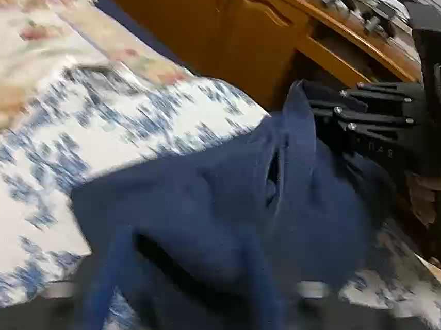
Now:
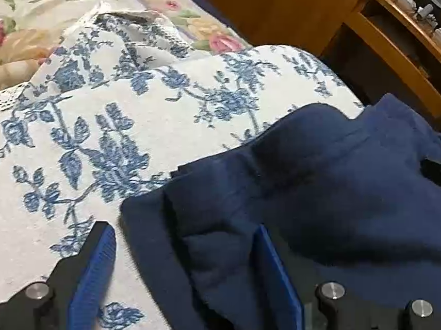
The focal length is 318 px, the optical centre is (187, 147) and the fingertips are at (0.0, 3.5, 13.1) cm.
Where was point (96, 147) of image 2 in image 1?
[55, 161]
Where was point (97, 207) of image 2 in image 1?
[56, 196]
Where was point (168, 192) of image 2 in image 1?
[98, 184]
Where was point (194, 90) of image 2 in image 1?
[122, 120]
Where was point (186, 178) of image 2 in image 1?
[109, 176]
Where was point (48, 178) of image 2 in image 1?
[26, 181]
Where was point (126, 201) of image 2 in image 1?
[73, 191]
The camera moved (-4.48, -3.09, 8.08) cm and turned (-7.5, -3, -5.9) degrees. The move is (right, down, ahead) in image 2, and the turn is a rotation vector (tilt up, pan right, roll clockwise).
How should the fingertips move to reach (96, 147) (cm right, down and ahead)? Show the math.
Same point in image 1: (55, 161)
Lens distortion: small
With the camera's turn undone = (55, 161) rotated by (7.5, 3, 5.9) degrees = (75, 107)
Parallax in y = 107 - 147 = -40 px
Pixels from centre = 107 - 147 = -40 px
Depth = (focal length * move down - pixels from centre * move ahead) / parallax = (318 * (-3.09) - (-40) * 8.08) / (-40) = (-982.62 - (-323.2)) / (-40) = -659.42 / (-40) = 16.5 cm
Right of the camera: about -4.9 cm
Down from the camera: about 0.0 cm
From the fingertips = (right, down, depth) - fingertips = (-4.9, 0.0, 16.5) - (0.0, 3.5, 13.1) = (-4.9, -3.5, 3.4) cm
If I closed now, would that point be between the fingertips? no
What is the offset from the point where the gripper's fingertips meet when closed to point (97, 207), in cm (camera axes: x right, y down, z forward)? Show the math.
Same point in image 1: (56, 196)
Lens distortion: noticeable, but triangulation still works here
With the camera's turn undone = (56, 196) rotated by (7.5, 3, 5.9) degrees = (74, 141)
Parallax in y = 141 - 207 = -66 px
Pixels from centre = 141 - 147 = -6 px
Depth = (focal length * move down - pixels from centre * move ahead) / parallax = (318 * (-3.09) - (-6) * 8.08) / (-66) = (-982.62 - (-48.48)) / (-66) = -934.14 / (-66) = 14.2 cm
Right of the camera: about -4.2 cm
Down from the camera: about 2.8 cm
From the fingertips = (right, down, depth) - fingertips = (-4.2, 2.8, 14.2) - (0.0, 3.5, 13.1) = (-4.2, -0.7, 1.1) cm
If I closed now, would that point be between the fingertips? maybe
